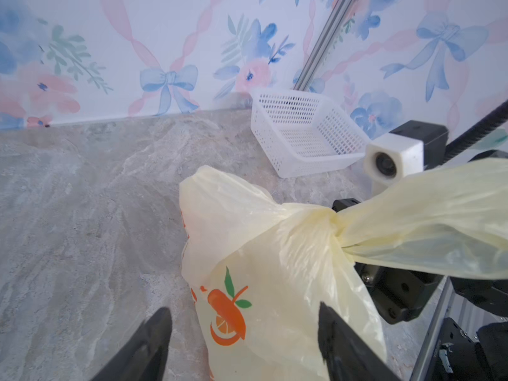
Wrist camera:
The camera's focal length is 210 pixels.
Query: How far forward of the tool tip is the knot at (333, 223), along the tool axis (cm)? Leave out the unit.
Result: 5.8
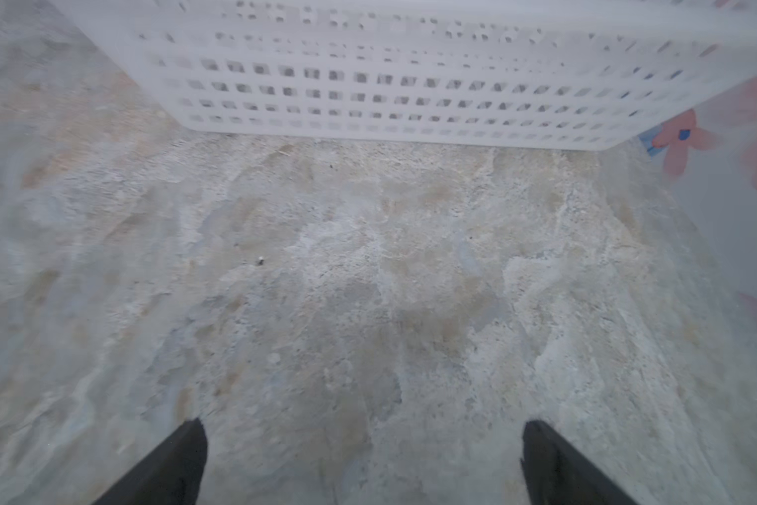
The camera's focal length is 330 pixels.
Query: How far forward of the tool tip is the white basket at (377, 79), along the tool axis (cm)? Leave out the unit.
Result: 10.7
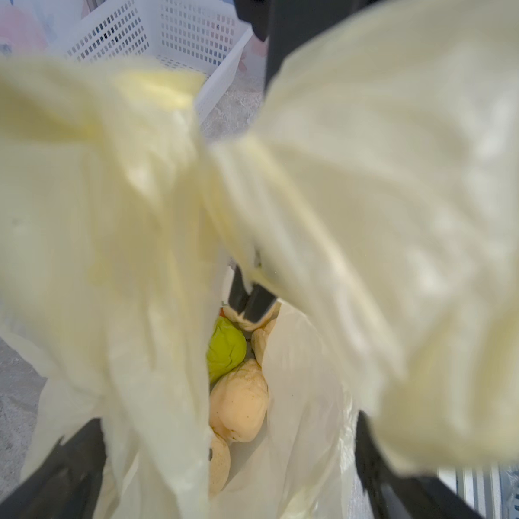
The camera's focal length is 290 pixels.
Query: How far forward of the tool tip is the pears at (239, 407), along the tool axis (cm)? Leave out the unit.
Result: 13.5
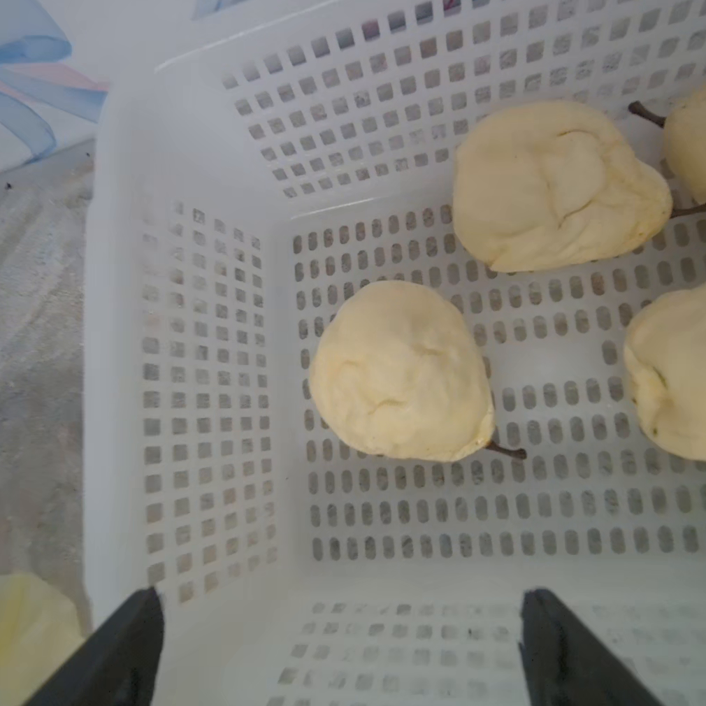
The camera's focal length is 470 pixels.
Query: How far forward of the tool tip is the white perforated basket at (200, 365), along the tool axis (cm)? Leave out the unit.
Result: 12.8
